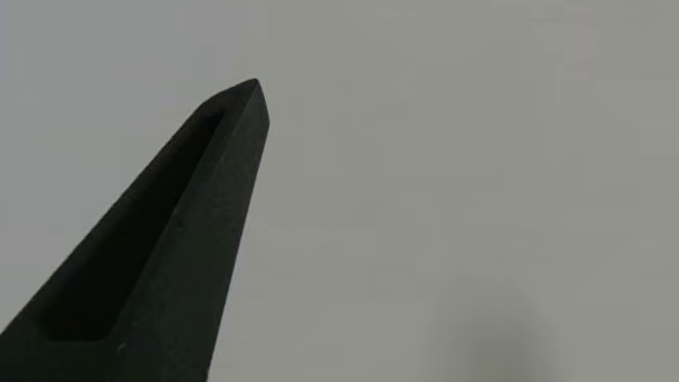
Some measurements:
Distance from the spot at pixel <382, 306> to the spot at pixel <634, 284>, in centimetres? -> 7.6 cm
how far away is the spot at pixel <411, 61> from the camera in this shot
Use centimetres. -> 30.1 cm
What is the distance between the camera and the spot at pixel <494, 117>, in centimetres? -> 27.3 cm
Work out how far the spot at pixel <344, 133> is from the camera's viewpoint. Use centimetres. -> 27.3 cm
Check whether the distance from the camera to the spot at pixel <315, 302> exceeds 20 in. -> no
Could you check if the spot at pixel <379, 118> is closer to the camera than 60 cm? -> yes
